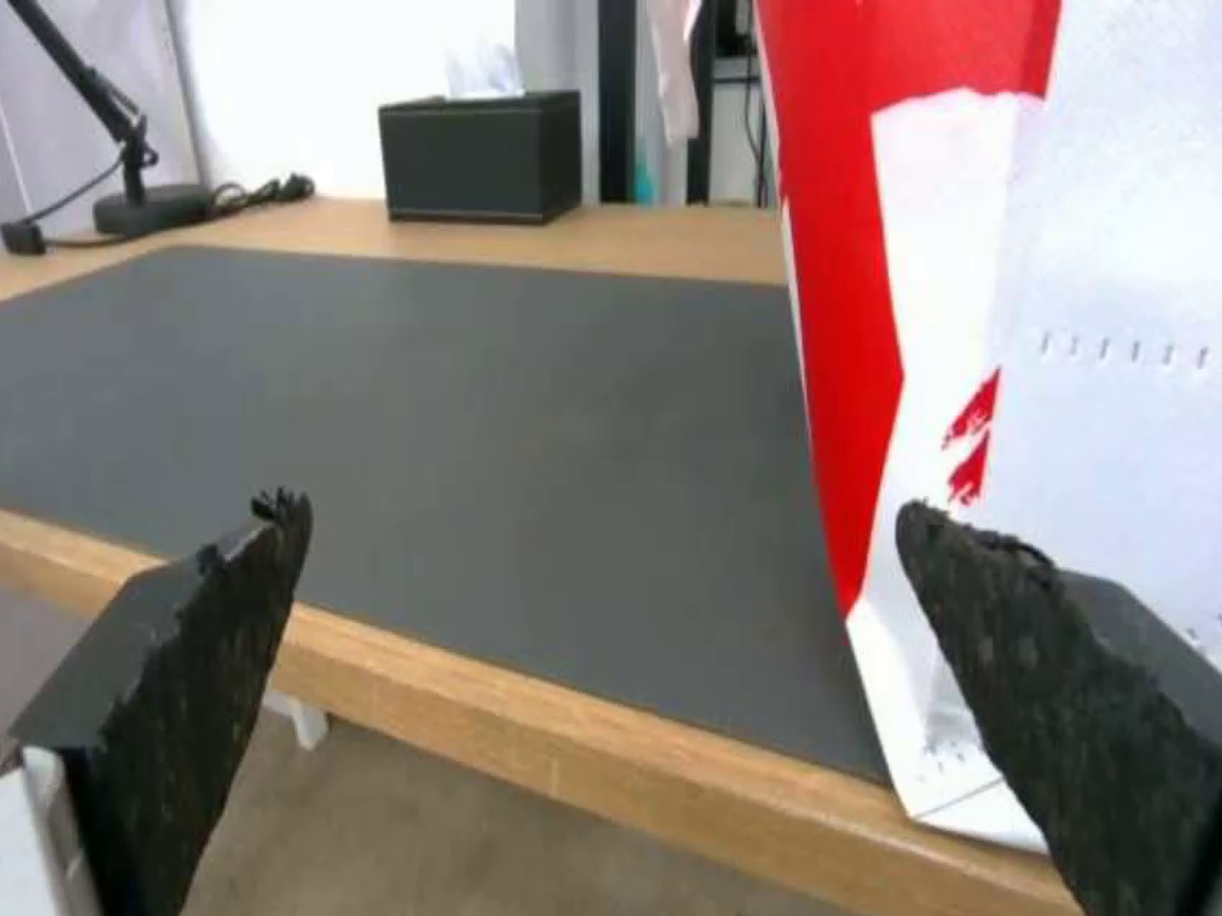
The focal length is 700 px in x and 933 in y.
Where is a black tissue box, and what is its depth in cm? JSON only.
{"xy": [481, 156], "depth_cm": 76.1}
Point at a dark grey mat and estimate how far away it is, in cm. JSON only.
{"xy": [400, 404], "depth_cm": 44.1}
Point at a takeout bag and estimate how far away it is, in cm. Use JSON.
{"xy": [1077, 289], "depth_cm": 16.3}
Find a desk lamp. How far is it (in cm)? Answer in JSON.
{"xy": [133, 172], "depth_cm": 89.1}
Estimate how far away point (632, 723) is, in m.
0.253
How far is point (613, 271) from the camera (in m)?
0.618
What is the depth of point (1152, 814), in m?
0.079
